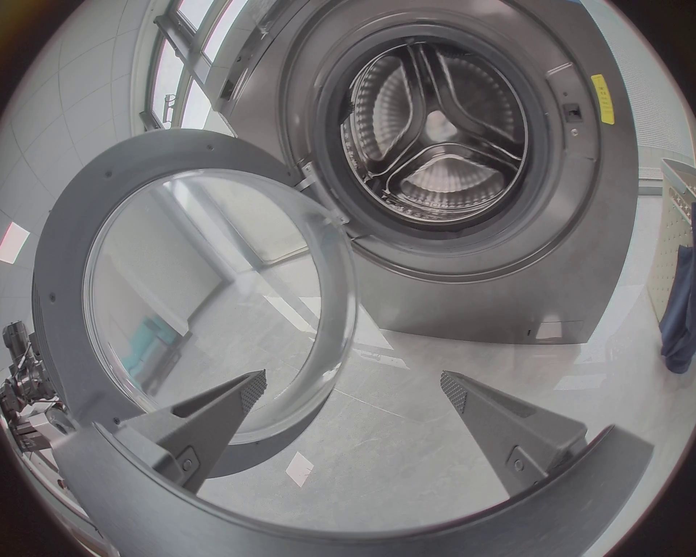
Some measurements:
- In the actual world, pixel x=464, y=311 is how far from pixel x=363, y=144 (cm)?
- ~52.2 centimeters
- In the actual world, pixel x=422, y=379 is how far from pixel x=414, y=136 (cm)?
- ~62.7 centimeters
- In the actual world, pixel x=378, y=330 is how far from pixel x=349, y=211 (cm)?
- ~45.6 centimeters
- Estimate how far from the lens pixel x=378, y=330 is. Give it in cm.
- ~65.0 centimeters
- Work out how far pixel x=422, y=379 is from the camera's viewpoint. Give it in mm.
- ~438 millimeters
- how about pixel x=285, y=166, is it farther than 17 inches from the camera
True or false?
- False
